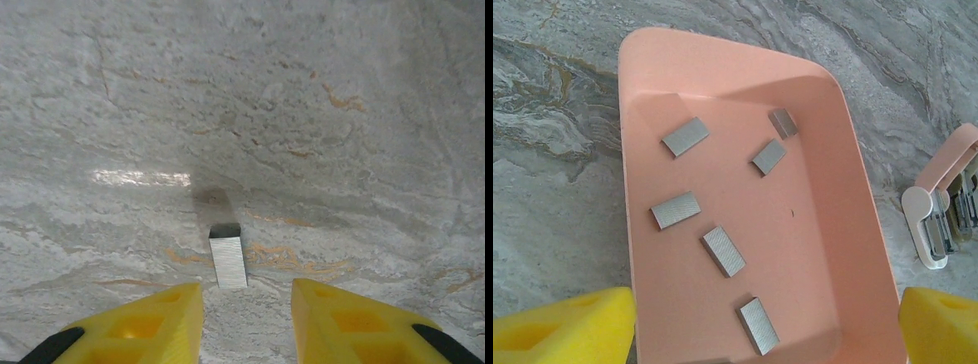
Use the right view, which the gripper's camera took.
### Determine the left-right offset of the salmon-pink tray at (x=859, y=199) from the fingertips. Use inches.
Right by 2.1 inches

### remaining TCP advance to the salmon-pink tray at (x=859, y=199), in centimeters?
9.9 centimeters

